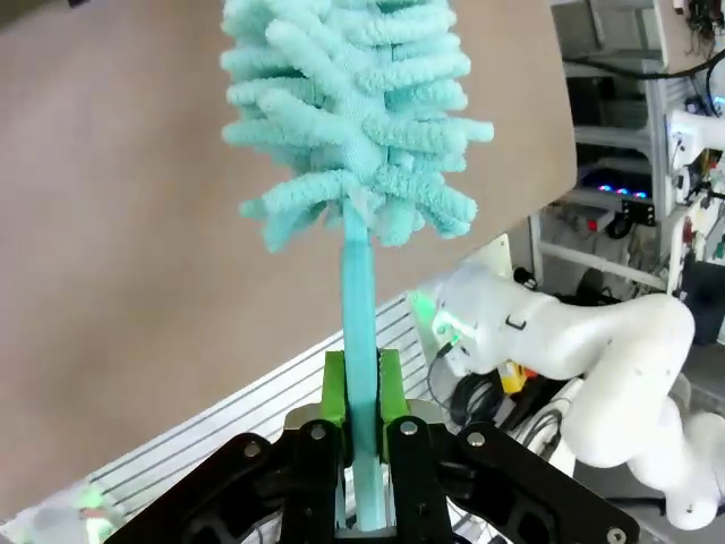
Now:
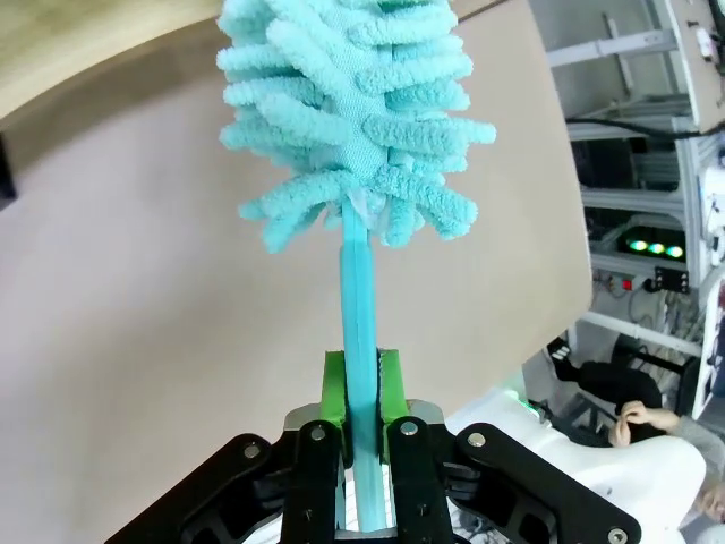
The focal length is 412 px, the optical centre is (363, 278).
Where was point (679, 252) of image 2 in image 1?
[644, 194]
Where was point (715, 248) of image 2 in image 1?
[680, 187]
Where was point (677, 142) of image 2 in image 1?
[647, 82]
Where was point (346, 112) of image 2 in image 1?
moved
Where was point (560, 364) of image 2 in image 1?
hidden
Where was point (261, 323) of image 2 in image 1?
hidden
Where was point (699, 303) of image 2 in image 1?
[664, 235]
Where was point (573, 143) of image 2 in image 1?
hidden
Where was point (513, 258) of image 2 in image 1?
[512, 121]
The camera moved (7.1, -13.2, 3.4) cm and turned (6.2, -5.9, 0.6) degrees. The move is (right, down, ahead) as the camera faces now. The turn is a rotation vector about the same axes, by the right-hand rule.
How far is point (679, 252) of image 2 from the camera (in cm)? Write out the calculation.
In image 1: (644, 194)
Lens distortion: too large to triangulate
Depth ≈ 156.9 cm
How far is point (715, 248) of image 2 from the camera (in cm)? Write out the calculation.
In image 1: (680, 187)
Lens distortion: too large to triangulate
Depth ≈ 108.5 cm
